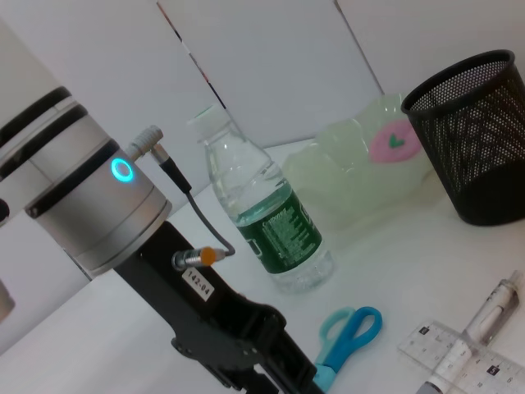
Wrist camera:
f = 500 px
[request] Can u tell how long the bottle is
Reply in plain English.
[reply] Best guess, 175 millimeters.
[request] Give me the direct distance from the scissors seen at column 341, row 344 to the bottle seen at column 254, row 193. Reply in plain English.
[reply] ~137 millimeters
[request] In terms of depth, which comes first from the camera: the bottle or the scissors? Reply in plain English.
[reply] I'd say the scissors.
